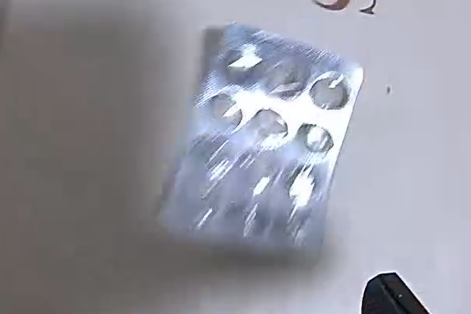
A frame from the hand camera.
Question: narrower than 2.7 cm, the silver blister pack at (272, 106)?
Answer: no

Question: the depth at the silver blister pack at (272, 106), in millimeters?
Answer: 207 mm

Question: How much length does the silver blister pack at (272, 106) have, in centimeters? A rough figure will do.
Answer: 9 cm

